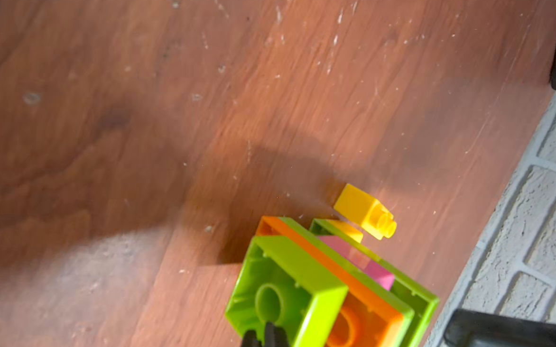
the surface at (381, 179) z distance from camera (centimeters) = 20.1
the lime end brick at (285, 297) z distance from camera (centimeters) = 9.9
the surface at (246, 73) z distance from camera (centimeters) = 10.5
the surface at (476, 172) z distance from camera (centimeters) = 35.1
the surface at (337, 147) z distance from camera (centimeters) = 15.7
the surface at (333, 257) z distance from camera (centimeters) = 12.1
